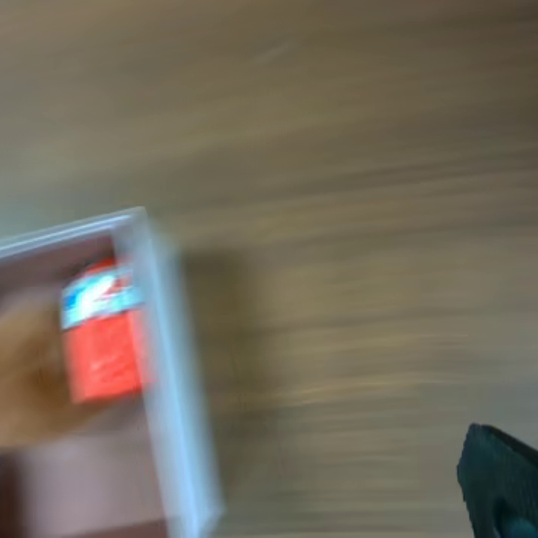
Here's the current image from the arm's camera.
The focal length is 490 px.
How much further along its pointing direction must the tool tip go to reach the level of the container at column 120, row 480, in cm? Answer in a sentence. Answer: For the fingertips to be even with the container at column 120, row 480, the arm must advance 18.1 centimetres.
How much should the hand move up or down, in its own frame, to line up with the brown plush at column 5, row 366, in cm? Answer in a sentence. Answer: The gripper's vertical error to the brown plush at column 5, row 366, expressed in its own frame, is 10.8 centimetres down.
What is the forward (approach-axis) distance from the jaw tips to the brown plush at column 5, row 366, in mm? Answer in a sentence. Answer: The brown plush at column 5, row 366 lies ahead of the gripper tips, along the gripper axis, by 172 millimetres.
